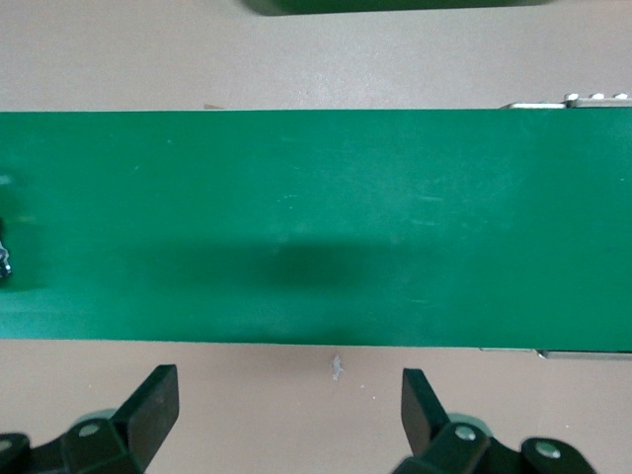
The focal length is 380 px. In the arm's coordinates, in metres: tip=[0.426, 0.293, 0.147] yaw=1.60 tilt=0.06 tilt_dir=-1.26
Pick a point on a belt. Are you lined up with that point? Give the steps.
Belt: at (317, 227)
Going straight down, the gripper lands at: (308, 313)
Gap right in the image ≈ 0.007 m
Gap up in the image ≈ 0.056 m
Image right, in the arm's axes = (cos(yaw), sin(yaw)) = (cos(1.60), sin(1.60)) = (-0.029, 1.000)
Image up, in the arm's axes = (-sin(yaw), cos(yaw)) = (-1.000, -0.029)
Move = gap right × image right + gap up × image up = 0.007 × (-0.029, 1.000) + 0.056 × (-1.000, -0.029) = (-0.056, 0.005) m
Target = tip + move = (0.426, 0.293) + (-0.056, 0.005) = (0.370, 0.298) m
Distance to move = √((-0.056)² + 0.005²) = 0.056 m
Lined up (within 0.02 m)? 0.056 ≥ 0.02, so no
